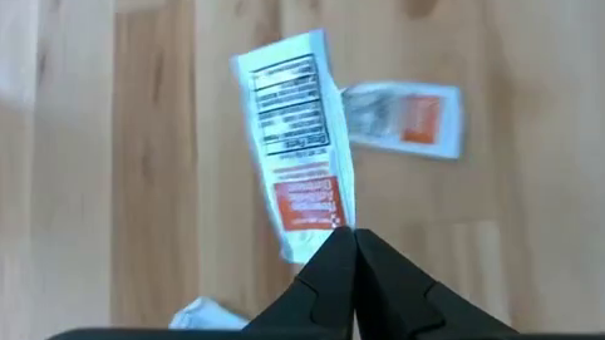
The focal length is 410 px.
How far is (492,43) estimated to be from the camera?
17.6cm

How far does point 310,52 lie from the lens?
0.344 feet

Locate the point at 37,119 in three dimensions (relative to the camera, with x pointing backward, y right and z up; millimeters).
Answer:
(-213, -135, 25)

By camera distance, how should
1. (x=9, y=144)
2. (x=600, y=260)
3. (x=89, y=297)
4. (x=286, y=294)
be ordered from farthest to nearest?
(x=9, y=144) > (x=89, y=297) > (x=600, y=260) > (x=286, y=294)

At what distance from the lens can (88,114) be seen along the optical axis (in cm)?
20.8

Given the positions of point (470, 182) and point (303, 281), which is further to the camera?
point (470, 182)

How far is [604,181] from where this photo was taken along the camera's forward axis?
0.159 metres

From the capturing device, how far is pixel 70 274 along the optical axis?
196 mm

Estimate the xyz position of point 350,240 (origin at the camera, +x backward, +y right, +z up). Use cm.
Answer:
(-9.6, 1.2, -1.7)

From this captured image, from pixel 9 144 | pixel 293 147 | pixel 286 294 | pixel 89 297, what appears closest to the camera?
pixel 286 294

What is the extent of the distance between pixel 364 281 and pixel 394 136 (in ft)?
0.337

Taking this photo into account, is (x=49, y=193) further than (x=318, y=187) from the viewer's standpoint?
Yes

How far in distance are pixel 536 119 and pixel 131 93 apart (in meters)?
0.188

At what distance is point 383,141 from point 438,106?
0.028 m

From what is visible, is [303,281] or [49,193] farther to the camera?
[49,193]

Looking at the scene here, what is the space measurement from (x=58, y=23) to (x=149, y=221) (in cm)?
11.9

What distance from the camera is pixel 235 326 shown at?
176 mm

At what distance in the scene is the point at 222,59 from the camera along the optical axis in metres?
0.199

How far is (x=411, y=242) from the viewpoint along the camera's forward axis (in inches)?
6.66

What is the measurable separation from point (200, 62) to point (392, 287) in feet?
0.532

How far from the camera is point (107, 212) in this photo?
197mm

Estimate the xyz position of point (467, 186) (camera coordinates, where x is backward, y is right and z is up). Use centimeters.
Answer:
(-16.8, 7.0, -0.7)

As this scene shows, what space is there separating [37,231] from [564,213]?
241 mm
